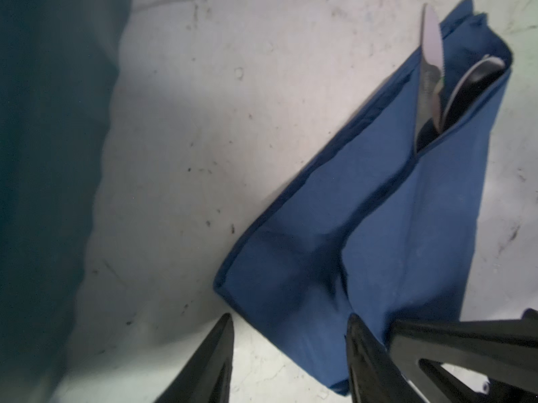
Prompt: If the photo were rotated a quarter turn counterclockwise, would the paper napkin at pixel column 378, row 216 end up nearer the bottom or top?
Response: Top

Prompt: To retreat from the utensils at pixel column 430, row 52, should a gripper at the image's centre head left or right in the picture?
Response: Left

